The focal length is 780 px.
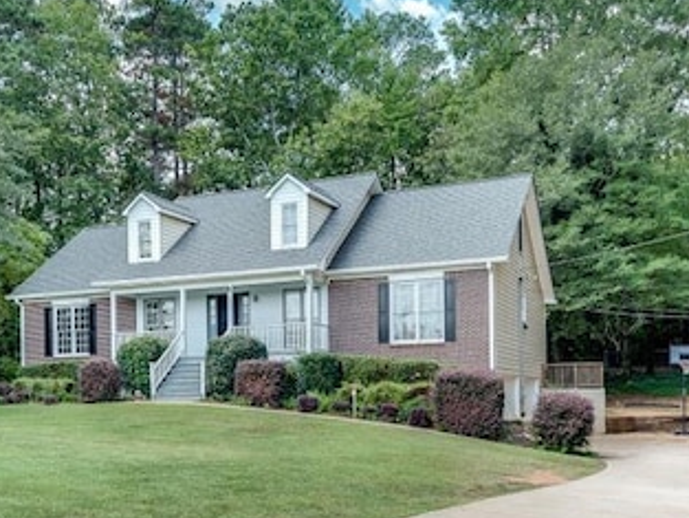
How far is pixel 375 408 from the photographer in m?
16.8

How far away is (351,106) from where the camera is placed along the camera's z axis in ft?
111

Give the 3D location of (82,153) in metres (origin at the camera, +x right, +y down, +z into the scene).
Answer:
(-12.10, -4.87, 34.96)

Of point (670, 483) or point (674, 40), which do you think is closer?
point (670, 483)

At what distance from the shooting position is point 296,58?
38.5 metres

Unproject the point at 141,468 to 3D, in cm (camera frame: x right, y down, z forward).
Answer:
(-229, 236, 852)

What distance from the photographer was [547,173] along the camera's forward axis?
26431mm

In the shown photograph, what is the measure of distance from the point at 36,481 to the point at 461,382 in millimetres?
9553

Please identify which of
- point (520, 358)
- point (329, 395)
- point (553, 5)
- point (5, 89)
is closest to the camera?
point (329, 395)

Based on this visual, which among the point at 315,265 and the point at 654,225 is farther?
the point at 654,225

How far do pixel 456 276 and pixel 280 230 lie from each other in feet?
17.4

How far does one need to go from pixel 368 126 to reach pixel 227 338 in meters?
16.9

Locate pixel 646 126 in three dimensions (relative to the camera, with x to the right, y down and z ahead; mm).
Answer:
(9787, -4304, 26714)

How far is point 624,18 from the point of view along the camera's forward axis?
34199 millimetres

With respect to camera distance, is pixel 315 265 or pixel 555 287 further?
pixel 555 287

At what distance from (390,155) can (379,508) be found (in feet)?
96.2

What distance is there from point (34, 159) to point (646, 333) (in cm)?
2679

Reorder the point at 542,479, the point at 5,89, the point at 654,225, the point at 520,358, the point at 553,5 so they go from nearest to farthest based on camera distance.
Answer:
the point at 542,479, the point at 520,358, the point at 654,225, the point at 5,89, the point at 553,5

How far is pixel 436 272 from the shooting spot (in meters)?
19.4

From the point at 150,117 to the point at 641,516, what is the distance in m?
35.4

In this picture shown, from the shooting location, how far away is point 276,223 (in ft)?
71.6

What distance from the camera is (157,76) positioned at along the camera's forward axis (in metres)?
39.7

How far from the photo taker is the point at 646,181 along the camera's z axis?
26878mm
